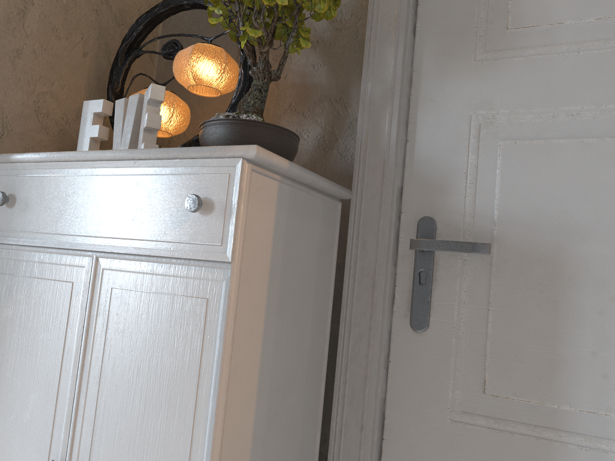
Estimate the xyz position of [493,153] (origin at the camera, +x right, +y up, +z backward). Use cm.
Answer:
(32, 15, -104)

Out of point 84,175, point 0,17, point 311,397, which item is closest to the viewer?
point 84,175

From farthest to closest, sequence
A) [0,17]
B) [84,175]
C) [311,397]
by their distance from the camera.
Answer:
[0,17] > [311,397] > [84,175]

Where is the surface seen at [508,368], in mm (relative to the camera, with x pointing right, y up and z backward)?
(325, -252, -971)

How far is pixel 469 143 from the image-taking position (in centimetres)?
105

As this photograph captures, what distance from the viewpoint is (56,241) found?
0.95 meters

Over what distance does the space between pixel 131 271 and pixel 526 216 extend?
71 centimetres

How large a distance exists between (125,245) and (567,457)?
830mm

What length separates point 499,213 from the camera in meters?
1.01

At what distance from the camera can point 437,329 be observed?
1034 mm

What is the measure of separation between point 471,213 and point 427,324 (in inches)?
9.1

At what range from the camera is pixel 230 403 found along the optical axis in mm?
781

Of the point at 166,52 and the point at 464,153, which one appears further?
the point at 166,52

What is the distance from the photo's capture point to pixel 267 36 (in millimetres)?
1019

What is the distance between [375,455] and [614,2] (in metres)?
0.96

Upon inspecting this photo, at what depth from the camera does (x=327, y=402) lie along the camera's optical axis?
1.14 meters

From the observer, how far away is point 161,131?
1.29 meters

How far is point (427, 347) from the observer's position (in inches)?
40.9

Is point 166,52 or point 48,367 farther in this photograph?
point 166,52

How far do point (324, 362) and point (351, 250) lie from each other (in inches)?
9.1

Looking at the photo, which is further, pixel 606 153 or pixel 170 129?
pixel 170 129

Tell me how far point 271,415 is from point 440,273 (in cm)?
42

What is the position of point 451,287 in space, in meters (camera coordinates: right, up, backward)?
(0.24, -0.11, -1.03)
